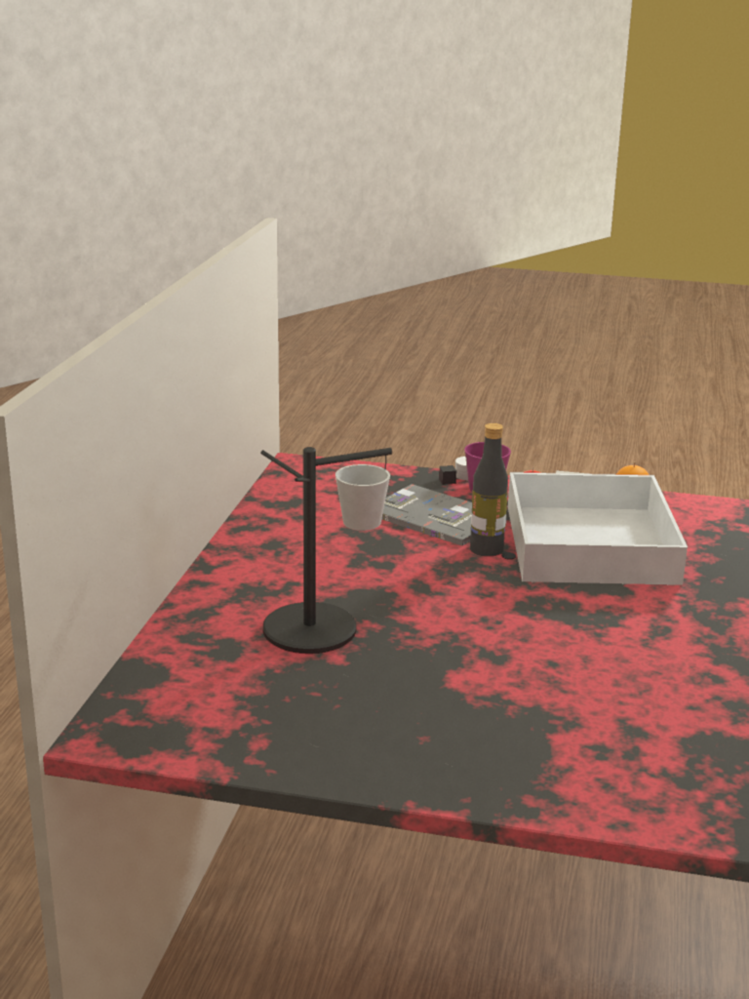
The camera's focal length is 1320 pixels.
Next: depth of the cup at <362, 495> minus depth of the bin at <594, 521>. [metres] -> -0.49
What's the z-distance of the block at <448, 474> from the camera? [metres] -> 2.59
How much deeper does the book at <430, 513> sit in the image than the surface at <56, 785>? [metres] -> 0.64
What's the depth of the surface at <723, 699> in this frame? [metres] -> 1.90
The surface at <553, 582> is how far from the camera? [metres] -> 2.22
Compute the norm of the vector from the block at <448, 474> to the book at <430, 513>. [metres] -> 0.17
